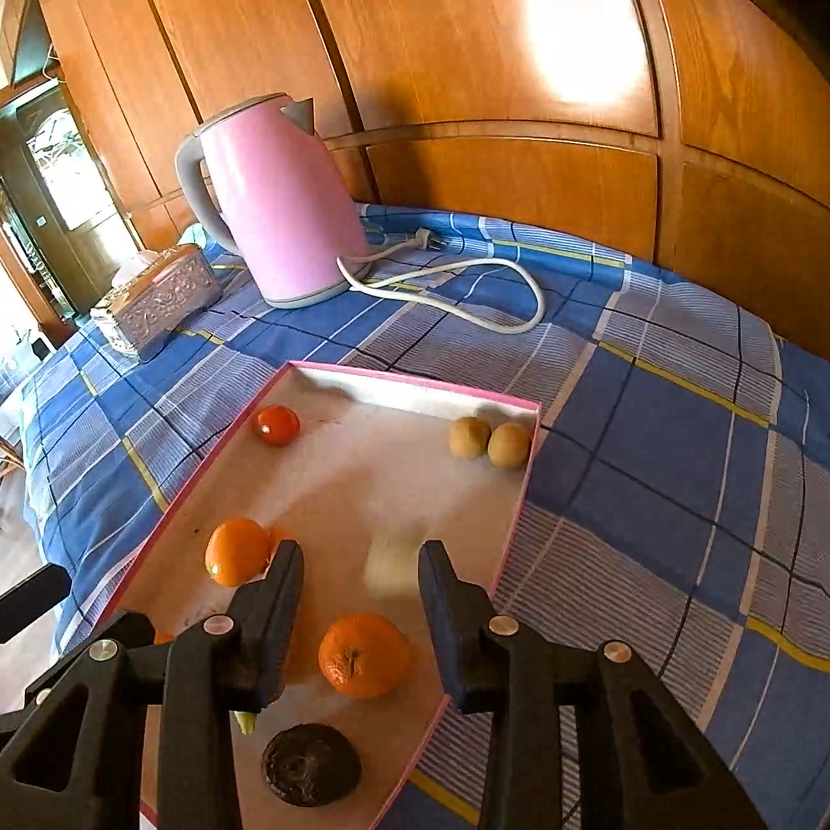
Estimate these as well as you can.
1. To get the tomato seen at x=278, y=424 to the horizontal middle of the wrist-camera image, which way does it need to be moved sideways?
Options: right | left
right
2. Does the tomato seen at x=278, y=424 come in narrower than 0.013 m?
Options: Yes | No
No
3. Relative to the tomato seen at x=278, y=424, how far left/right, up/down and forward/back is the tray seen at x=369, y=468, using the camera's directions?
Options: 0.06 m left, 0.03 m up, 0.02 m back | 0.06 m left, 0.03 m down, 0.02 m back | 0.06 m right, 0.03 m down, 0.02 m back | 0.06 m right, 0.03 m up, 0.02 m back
0.06 m right, 0.03 m down, 0.02 m back
